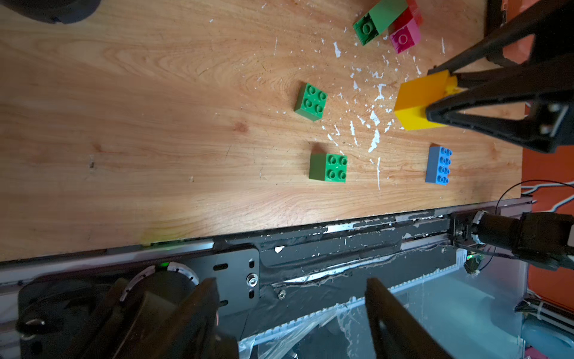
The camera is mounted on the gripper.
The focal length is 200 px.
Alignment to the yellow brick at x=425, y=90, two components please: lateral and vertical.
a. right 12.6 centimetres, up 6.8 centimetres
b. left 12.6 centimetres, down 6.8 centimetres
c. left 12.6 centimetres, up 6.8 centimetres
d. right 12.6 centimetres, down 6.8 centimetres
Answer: a. right 12.6 centimetres, up 6.8 centimetres
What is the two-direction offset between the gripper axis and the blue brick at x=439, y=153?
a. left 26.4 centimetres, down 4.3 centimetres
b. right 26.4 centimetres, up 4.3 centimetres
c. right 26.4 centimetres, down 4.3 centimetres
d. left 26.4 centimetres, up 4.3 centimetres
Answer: c. right 26.4 centimetres, down 4.3 centimetres
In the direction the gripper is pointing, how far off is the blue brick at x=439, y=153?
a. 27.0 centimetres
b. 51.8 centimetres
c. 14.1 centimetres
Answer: a. 27.0 centimetres
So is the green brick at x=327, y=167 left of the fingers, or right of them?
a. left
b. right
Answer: b. right
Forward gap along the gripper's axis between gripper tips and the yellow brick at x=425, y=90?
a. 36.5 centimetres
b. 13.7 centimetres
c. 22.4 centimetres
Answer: b. 13.7 centimetres
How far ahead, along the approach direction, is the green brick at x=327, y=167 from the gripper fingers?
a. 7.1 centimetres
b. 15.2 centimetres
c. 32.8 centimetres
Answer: b. 15.2 centimetres
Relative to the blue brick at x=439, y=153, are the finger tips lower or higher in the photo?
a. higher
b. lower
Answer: b. lower
